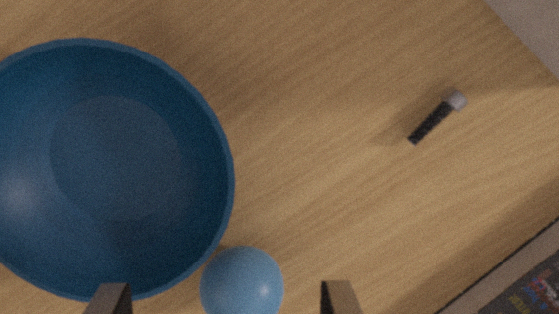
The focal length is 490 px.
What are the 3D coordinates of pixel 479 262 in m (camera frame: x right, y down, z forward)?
(0.110, 0.058, 0.274)

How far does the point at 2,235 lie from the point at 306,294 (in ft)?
0.516

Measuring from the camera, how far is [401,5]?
234mm

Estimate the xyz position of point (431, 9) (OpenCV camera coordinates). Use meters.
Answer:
(0.072, -0.070, 0.235)

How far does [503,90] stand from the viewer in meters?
0.247

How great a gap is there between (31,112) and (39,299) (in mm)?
109

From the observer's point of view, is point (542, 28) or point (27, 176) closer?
point (542, 28)

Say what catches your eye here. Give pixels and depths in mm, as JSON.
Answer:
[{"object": "bowl", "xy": [93, 168], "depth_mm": 247}, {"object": "bolt", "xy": [439, 114], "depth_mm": 240}, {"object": "ball", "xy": [241, 288], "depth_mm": 228}]

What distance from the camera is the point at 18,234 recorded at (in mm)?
235

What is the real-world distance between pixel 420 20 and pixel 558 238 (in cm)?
13.4

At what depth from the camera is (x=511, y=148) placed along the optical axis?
255mm

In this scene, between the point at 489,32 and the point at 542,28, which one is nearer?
the point at 542,28

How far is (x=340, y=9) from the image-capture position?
233 millimetres

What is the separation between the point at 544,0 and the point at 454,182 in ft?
0.340

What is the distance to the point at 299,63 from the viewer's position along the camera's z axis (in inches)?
9.44

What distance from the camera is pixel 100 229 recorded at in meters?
0.253

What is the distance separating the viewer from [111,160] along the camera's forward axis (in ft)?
0.808
